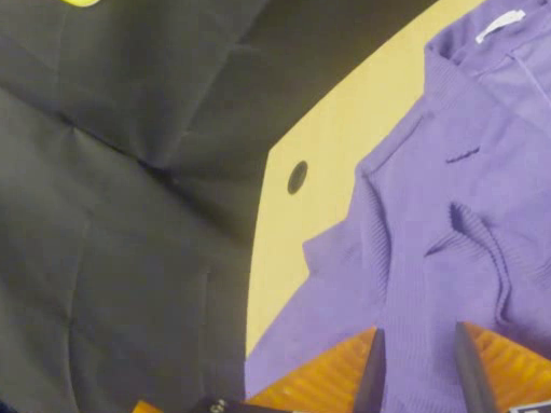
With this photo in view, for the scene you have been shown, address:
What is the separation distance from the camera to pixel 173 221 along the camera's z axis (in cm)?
115.5

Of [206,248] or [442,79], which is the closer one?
[442,79]

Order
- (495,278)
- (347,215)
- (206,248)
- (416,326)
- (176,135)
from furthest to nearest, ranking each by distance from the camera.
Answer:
(206,248) → (176,135) → (347,215) → (416,326) → (495,278)

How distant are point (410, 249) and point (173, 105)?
1.969 feet

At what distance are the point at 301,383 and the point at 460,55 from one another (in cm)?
31.7

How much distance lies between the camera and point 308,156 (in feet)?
1.732

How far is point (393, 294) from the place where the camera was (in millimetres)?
256

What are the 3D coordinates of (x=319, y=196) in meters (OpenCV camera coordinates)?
(0.058, -0.014, 0.454)

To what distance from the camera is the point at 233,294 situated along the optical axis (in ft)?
3.796

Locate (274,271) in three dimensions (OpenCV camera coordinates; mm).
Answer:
(-6, 109, 518)

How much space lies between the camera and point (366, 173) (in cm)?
35.7

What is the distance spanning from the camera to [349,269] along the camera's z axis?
33.2 cm

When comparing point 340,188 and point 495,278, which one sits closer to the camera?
point 495,278

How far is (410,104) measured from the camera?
332mm

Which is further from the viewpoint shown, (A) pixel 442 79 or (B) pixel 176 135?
(B) pixel 176 135

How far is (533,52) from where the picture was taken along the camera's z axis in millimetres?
190

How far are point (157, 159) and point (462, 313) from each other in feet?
2.782

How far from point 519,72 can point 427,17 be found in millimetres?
220

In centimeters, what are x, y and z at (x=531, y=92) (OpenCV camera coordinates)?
(18.2, -9.6, 18.9)

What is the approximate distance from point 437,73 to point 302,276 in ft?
1.020

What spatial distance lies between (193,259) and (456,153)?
1.093 metres

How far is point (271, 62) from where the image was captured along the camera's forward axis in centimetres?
52.2

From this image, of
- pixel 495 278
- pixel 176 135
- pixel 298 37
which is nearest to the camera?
pixel 495 278
